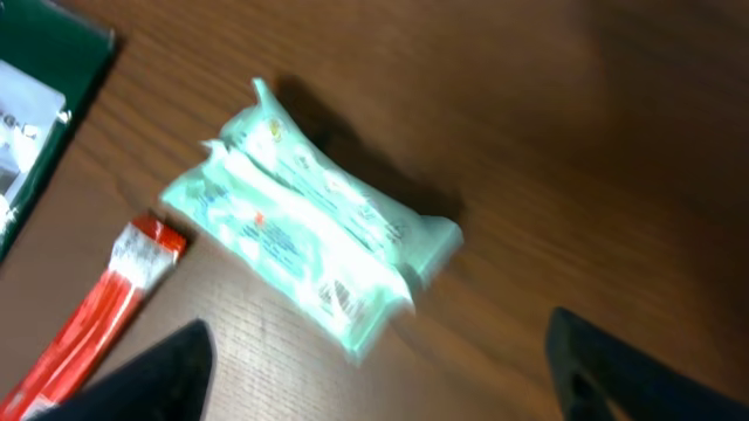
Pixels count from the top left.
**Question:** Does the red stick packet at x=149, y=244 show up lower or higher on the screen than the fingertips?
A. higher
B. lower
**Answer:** A.

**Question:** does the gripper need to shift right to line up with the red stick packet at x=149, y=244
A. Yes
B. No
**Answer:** B.

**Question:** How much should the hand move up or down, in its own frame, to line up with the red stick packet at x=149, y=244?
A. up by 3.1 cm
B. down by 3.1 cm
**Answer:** B.

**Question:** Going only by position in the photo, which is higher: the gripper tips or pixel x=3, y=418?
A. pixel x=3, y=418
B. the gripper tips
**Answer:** B.

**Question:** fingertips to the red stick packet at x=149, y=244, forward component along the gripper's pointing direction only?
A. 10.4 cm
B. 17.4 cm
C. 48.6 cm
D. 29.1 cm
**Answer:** A.

